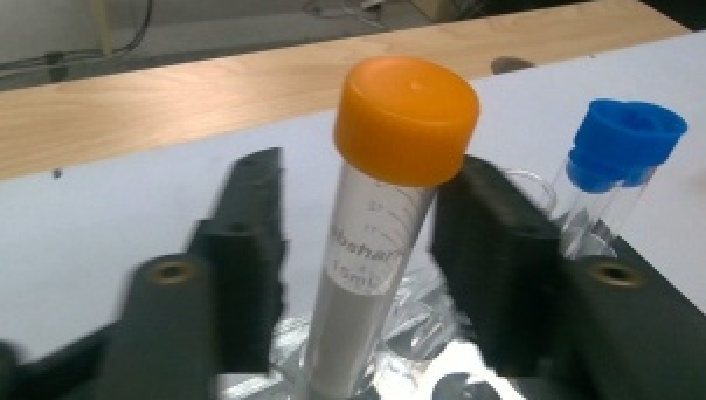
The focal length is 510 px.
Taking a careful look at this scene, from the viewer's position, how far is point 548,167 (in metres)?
0.32

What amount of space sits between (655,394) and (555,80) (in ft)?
1.21

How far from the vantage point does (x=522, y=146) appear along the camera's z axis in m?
0.32

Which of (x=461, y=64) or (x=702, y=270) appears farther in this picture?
(x=461, y=64)

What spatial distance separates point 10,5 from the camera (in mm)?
1512

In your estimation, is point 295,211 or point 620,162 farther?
point 295,211

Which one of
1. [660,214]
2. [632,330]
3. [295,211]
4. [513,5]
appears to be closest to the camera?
[632,330]

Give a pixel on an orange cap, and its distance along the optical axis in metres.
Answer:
(407,125), 0.082 metres

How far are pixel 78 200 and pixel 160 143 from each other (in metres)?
0.07

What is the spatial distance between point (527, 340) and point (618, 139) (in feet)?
0.22

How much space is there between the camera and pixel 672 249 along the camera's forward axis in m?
0.29

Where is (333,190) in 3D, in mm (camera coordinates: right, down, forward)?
(-11, -5, 267)

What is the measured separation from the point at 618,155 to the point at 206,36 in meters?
1.61

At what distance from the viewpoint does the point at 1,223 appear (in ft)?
0.70

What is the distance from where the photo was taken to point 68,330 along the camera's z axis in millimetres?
190

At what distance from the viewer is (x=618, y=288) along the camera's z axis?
72 millimetres

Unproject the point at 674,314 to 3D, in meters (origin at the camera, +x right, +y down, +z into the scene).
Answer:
(0.040, 0.014, 0.067)

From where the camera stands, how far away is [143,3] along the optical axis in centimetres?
151.9
